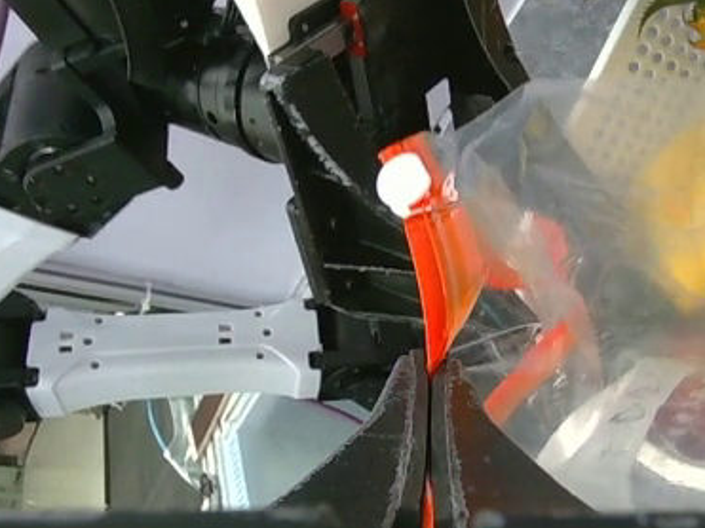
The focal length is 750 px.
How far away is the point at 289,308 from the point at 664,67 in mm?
306

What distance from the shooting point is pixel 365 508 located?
77 mm

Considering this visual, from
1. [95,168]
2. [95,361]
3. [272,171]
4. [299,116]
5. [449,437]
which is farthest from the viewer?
[272,171]

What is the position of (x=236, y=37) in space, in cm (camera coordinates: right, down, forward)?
(-4.4, -8.9, 29.8)

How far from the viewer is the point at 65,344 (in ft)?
1.702

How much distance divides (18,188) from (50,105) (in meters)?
0.046

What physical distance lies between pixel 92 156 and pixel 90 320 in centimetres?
24.1

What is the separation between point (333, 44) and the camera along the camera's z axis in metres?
0.250

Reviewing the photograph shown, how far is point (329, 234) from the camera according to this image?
0.869 feet

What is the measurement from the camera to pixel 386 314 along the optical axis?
0.280 meters

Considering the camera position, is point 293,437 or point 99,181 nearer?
point 99,181

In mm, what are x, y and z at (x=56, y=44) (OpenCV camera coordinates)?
(-114, -85, 304)

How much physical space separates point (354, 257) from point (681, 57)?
299 millimetres

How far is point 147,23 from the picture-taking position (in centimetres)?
28.5

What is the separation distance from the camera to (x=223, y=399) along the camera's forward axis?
1092mm

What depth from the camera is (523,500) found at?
77mm

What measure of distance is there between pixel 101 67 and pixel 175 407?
3.594 ft

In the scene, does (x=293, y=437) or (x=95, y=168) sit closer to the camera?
(x=95, y=168)

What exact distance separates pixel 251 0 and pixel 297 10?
1.7cm

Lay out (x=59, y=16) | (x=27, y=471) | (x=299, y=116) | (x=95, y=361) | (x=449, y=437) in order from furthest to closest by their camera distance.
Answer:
(x=27, y=471)
(x=95, y=361)
(x=59, y=16)
(x=299, y=116)
(x=449, y=437)

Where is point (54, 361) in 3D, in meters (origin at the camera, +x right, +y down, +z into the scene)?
(-0.193, 0.064, 0.510)

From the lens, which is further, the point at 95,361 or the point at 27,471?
the point at 27,471

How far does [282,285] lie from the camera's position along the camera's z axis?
96.8cm
